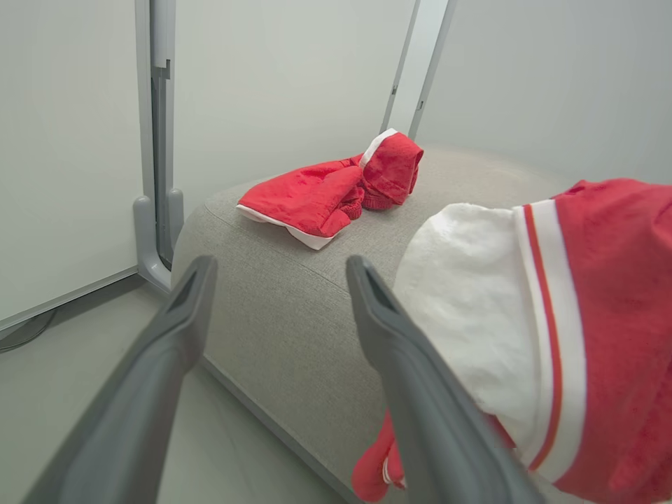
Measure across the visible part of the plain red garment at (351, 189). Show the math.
True size ~ 19.3 cm
Endpoints: (272, 223), (418, 162)
Size in pixels = sqrt((418 - 272)**2 + (223 - 162)**2) = 158 px
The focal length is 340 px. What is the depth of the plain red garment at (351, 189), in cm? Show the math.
Distance = focal length * true size / size in pixels = 340 * 19.3 / 158 = 41.5 cm
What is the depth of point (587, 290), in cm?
13.9
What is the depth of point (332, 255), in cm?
38.3
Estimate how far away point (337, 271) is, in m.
0.369
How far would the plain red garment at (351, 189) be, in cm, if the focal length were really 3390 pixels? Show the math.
Distance = focal length * true size / size in pixels = 3390 * 19.3 / 158 = 414.1 cm
